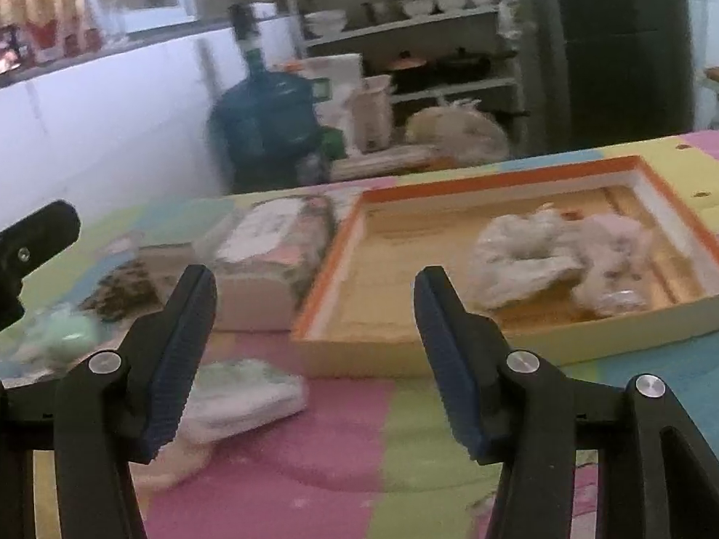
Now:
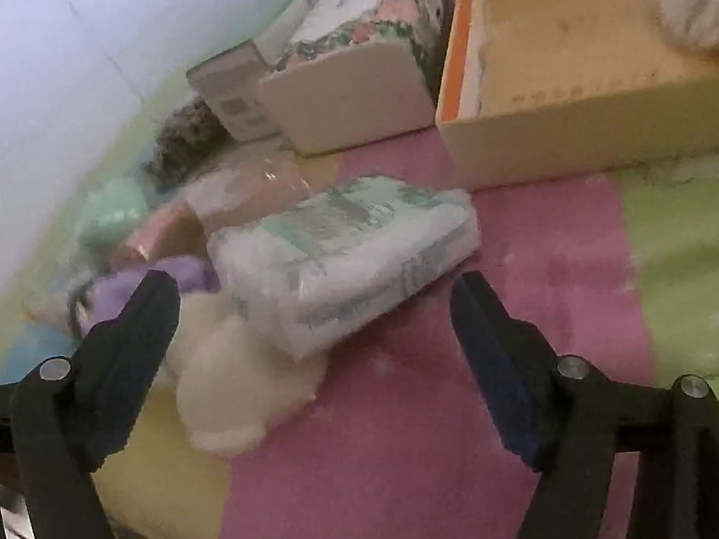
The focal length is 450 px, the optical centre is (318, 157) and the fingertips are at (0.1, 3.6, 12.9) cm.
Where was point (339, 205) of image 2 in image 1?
[229, 372]
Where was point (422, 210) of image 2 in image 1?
[274, 384]
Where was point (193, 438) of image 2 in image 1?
[134, 477]
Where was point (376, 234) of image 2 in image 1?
[247, 391]
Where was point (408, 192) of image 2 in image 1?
[270, 372]
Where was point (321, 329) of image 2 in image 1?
[211, 431]
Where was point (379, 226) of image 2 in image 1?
[250, 387]
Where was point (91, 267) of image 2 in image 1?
[51, 368]
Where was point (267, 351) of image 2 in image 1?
[181, 436]
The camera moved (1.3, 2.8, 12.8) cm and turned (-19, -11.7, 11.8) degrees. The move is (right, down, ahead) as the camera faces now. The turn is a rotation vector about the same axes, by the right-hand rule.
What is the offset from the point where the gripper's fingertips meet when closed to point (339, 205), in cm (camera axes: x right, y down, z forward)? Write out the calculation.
In image 1: (229, 372)
Lens distortion: too large to triangulate
Depth by eye ≈ 15.0 cm
Right of the camera = (x − centre x) × depth ÷ focal length = (339 − 318) × 15.0 ÷ 450 = 0.7 cm
Down from the camera = (y − centre y) × depth ÷ focal length = (205 − 157) × 15.0 ÷ 450 = 1.6 cm
From the fingertips = (right, down, depth) − fingertips = (0.7, 1.6, 15.0) − (0.1, 3.6, 12.9) = (0.6, -2.0, 2.1) cm
Would the fingertips close on that exact spot? no
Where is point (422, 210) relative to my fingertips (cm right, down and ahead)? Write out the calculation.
In image 1: (274, 384)
Lens distortion: too large to triangulate
Depth by eye ≈ 13.7 cm
Right of the camera = (x − centre x) × depth ÷ focal length = (422 − 318) × 13.7 ÷ 450 = 3.2 cm
Down from the camera = (y − centre y) × depth ÷ focal length = (210 − 157) × 13.7 ÷ 450 = 1.6 cm
From the fingertips = (right, down, depth) − fingertips = (3.2, 1.6, 13.7) − (0.1, 3.6, 12.9) = (3.1, -2.0, 0.8) cm
Would the fingertips close on that exact spot? maybe
